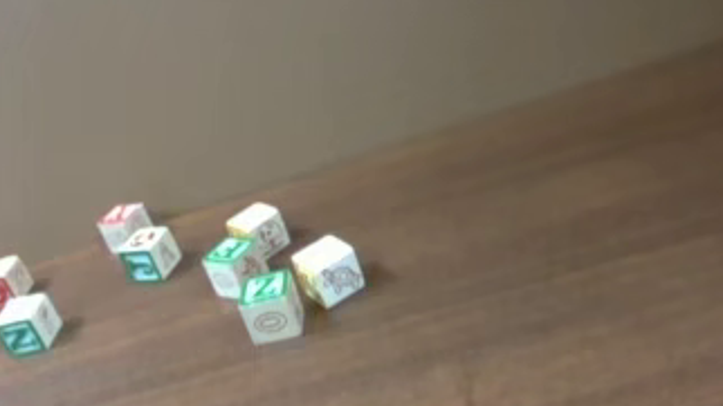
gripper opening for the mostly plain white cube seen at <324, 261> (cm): 3.7
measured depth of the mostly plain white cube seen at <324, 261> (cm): 44.3
